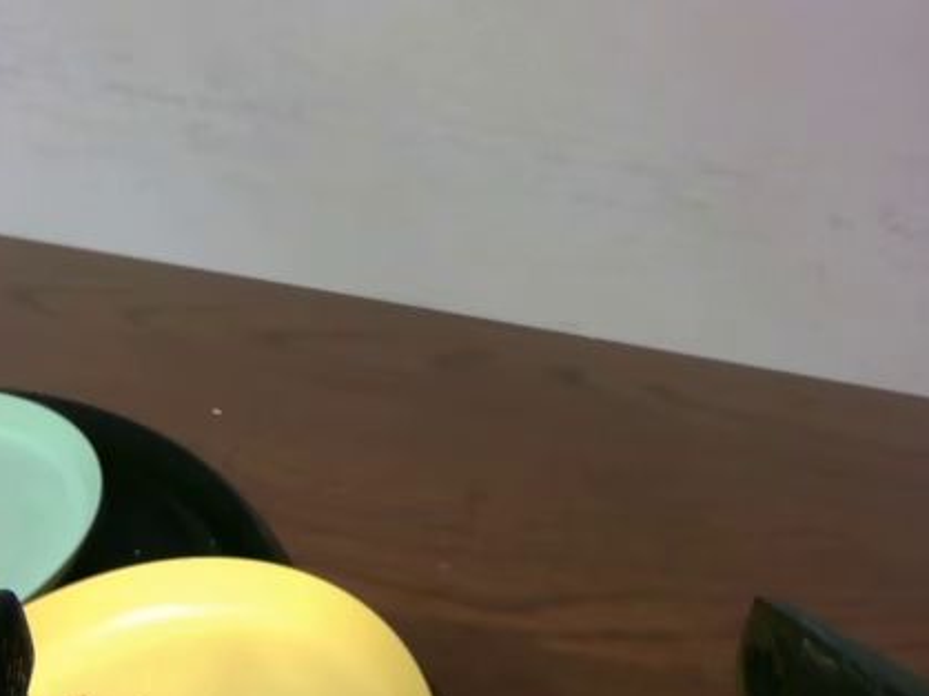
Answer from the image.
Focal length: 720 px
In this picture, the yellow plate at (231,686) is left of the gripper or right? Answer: left
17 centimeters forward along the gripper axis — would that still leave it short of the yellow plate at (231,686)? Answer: no
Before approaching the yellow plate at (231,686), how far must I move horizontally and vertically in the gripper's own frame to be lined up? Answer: left by 5.2 centimeters, then down by 13.0 centimeters
